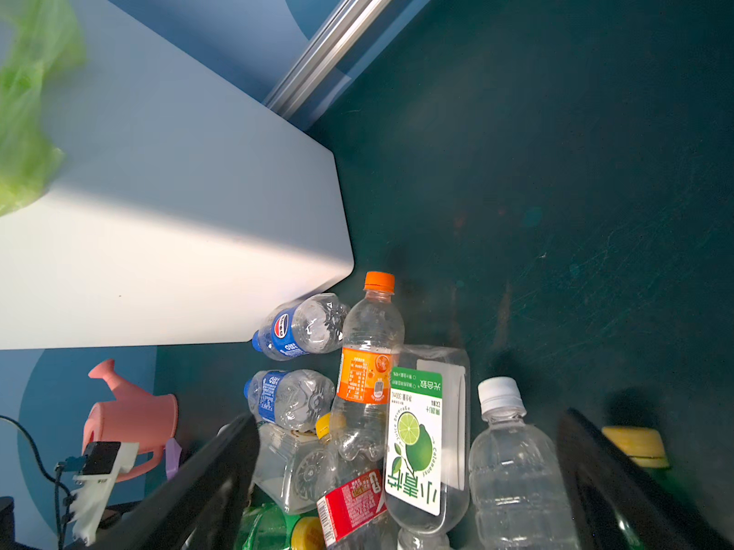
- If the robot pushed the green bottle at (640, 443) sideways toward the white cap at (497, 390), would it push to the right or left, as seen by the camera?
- left
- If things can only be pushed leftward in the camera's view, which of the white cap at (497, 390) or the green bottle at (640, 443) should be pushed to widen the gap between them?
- the white cap
